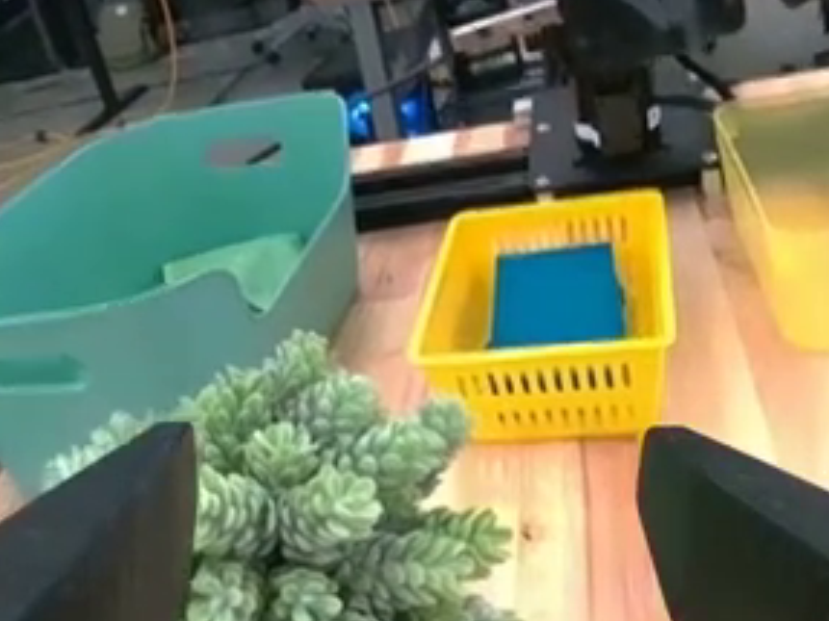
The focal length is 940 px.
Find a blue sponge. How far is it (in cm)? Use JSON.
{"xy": [558, 296], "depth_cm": 47.9}
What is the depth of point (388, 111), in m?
1.96
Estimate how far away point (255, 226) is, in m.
0.65
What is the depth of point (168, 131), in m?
0.64
